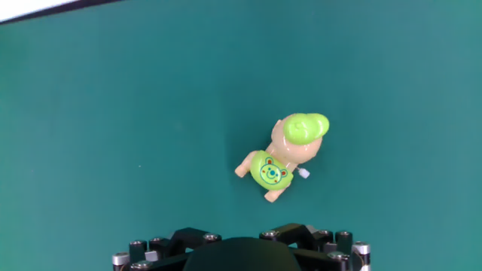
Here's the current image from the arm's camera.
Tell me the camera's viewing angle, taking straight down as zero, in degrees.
7

